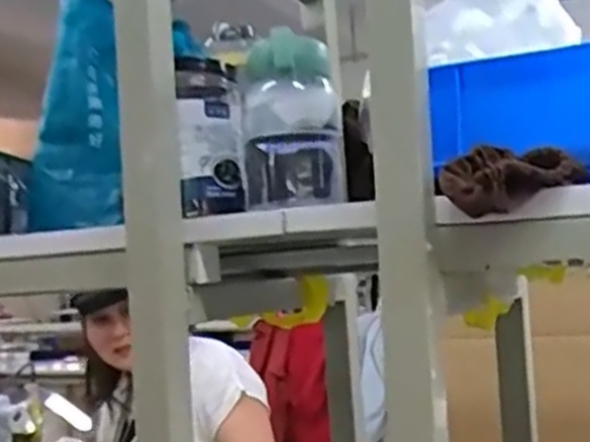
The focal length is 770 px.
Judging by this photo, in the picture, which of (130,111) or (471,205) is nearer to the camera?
(471,205)

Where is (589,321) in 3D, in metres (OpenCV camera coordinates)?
(0.644, 0.220, 1.657)

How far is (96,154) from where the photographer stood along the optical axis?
0.747 metres

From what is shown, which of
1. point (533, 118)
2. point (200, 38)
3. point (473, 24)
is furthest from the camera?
point (200, 38)

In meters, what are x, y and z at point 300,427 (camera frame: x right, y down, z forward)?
(0.017, 0.611, 2.273)

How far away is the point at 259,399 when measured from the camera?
5.005 feet

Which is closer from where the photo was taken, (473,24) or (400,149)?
(400,149)

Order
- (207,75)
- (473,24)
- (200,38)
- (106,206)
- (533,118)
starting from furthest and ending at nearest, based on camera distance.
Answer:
(200,38), (106,206), (207,75), (473,24), (533,118)

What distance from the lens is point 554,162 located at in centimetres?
45.6

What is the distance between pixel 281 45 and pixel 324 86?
0.064m

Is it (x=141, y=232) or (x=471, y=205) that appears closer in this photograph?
(x=471, y=205)

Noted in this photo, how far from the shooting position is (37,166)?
0.741 metres

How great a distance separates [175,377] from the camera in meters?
0.545

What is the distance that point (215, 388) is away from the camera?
153.1 cm

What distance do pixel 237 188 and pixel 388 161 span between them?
0.158m

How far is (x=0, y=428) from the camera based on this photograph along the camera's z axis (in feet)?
3.700

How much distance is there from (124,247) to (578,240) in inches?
12.47

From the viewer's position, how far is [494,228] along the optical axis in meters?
0.489

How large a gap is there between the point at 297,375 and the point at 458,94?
6.030ft

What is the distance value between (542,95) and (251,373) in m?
1.140

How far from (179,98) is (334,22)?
0.353 metres

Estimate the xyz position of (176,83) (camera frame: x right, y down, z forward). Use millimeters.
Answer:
(-90, -105, 590)

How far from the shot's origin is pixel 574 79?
0.475 meters
